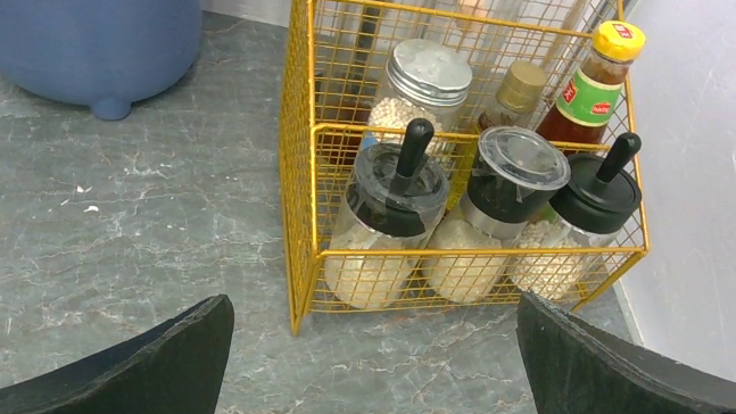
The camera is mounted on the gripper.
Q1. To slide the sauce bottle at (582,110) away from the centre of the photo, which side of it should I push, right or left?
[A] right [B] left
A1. [B]

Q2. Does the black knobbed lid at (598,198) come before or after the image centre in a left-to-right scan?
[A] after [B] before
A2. [A]

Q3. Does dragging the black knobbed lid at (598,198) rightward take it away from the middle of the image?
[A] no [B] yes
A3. [B]

